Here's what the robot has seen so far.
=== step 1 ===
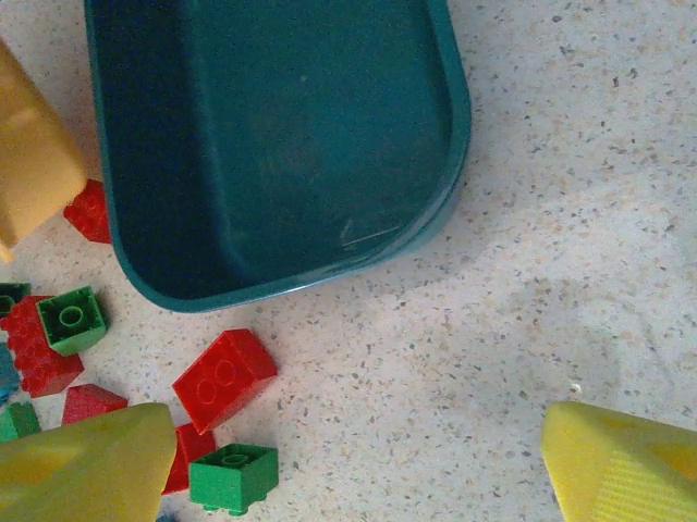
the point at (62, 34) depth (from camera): 328 mm
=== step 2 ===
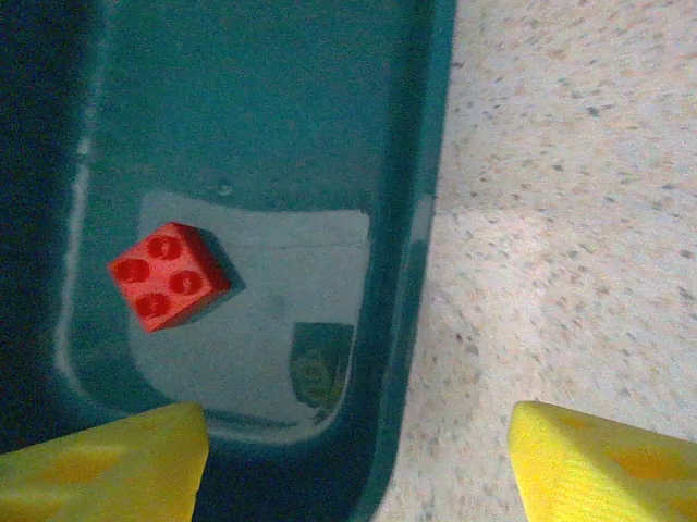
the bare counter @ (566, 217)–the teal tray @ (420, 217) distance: 91 mm
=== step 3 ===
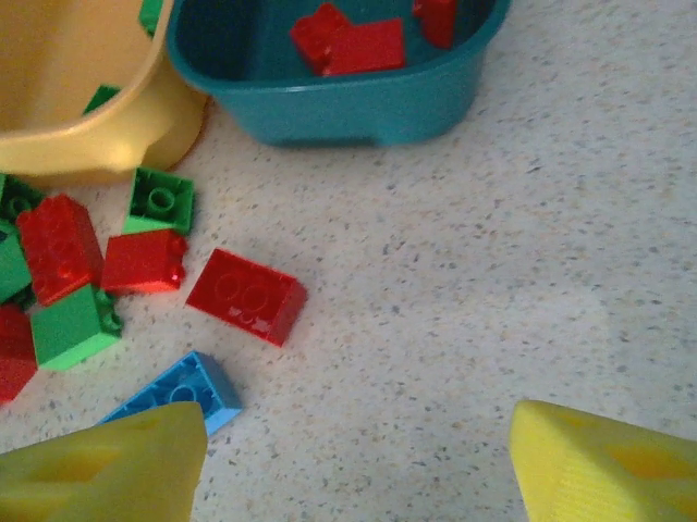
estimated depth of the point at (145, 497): 69 mm
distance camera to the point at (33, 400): 229 mm
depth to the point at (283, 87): 182 mm
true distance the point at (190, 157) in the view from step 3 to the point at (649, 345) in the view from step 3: 263 mm
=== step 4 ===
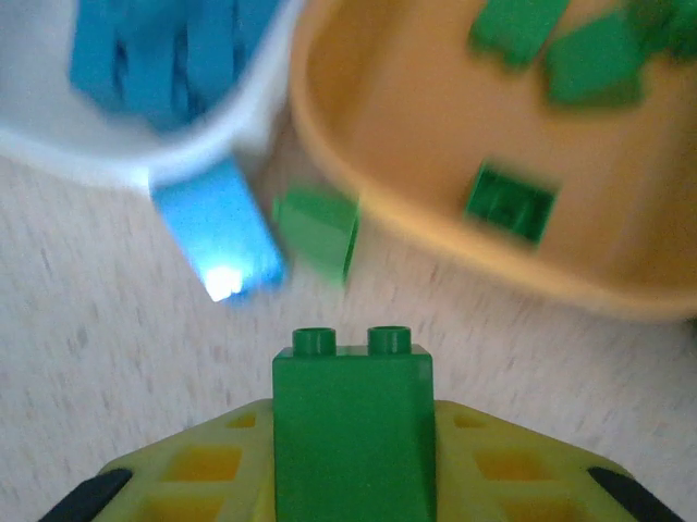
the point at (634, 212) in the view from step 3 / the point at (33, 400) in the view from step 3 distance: 323 mm
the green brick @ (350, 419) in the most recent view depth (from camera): 78 mm
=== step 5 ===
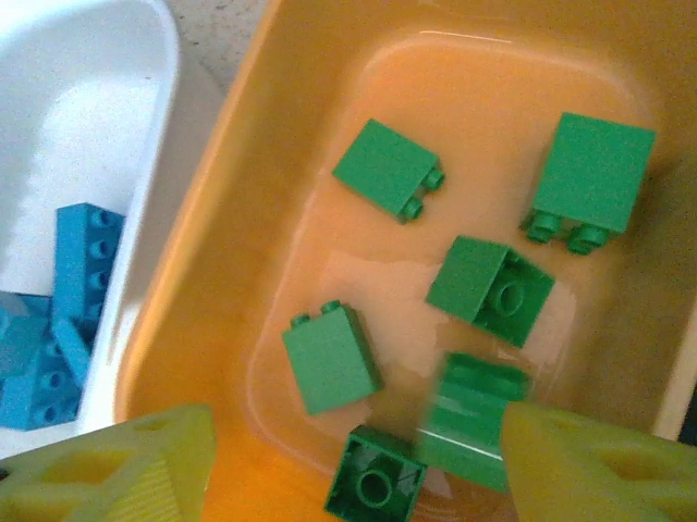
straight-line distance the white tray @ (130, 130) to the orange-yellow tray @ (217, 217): 128 mm
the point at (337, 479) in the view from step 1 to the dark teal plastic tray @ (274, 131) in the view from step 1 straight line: 187 mm
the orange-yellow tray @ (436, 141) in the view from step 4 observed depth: 194 mm
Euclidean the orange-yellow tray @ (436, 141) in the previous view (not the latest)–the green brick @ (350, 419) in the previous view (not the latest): 149 mm
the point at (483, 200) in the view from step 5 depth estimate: 189 mm
